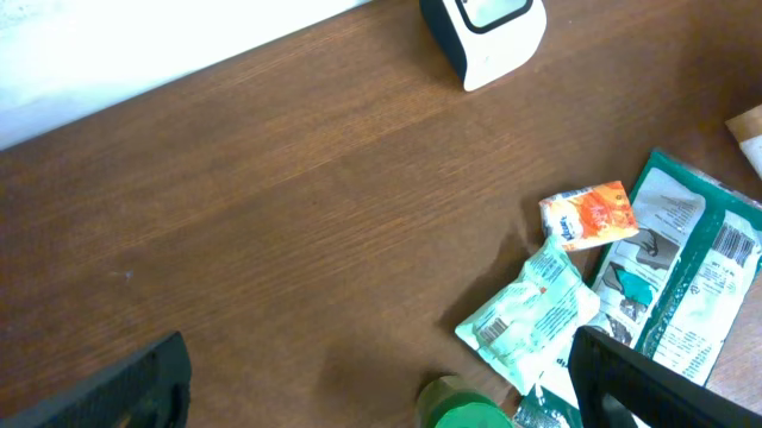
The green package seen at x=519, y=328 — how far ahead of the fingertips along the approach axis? Approximately 19.1 centimetres
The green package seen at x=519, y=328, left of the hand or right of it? Right
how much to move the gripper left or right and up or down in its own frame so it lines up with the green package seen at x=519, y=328 Right by 12.1 centimetres, down by 16.7 centimetres
